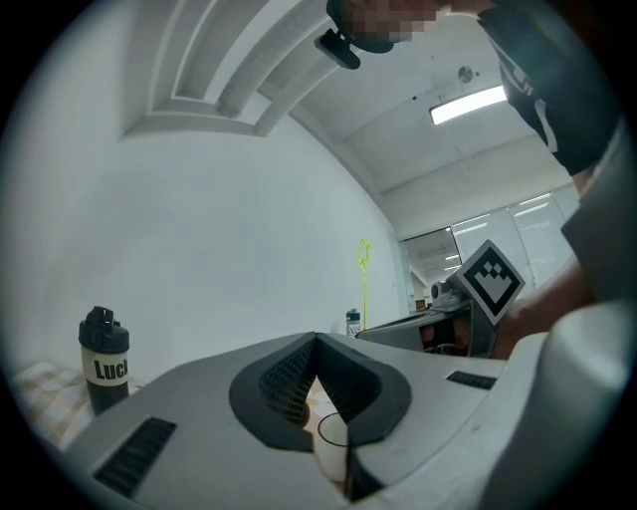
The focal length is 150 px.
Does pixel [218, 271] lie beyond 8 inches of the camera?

yes

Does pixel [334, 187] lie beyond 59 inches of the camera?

no

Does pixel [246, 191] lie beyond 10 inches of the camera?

yes

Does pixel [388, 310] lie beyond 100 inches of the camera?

no

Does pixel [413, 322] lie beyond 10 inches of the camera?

no

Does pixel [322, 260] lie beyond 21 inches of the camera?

yes

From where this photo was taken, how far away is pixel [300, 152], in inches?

Looks like 36.3 inches.

